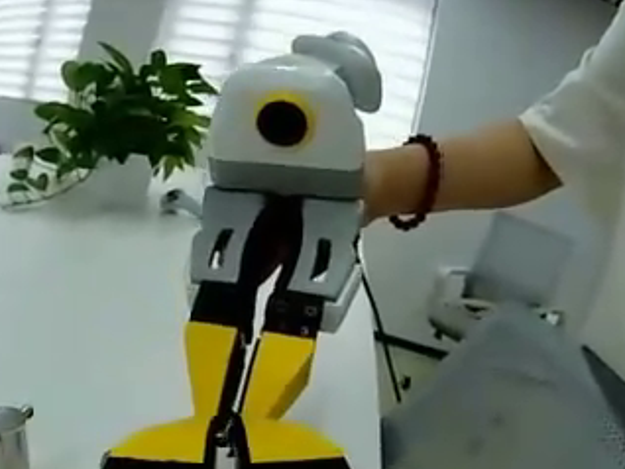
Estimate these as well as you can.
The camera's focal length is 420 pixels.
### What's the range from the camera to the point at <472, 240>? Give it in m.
2.38 m, roughly.

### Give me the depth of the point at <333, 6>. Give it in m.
Close to 2.30 m.

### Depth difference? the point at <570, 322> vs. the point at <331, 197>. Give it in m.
The point at <570, 322> sits 2.11 m further back.

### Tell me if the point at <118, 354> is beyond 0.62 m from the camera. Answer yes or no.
No

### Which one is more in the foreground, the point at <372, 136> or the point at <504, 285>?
It's the point at <504, 285>.

